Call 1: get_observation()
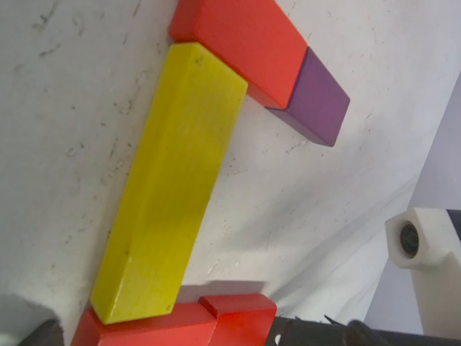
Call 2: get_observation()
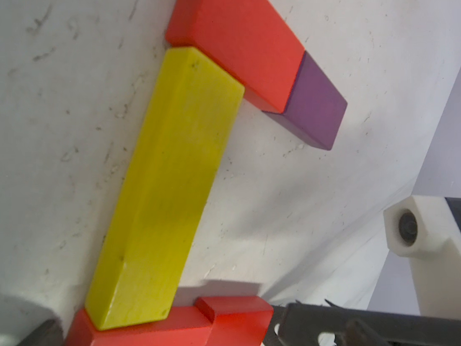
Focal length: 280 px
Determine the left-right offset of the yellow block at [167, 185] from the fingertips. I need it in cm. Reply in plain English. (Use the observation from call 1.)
Looks like 1.3 cm to the left.
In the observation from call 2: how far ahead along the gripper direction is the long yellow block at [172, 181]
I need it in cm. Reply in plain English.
Approx. 2.1 cm.
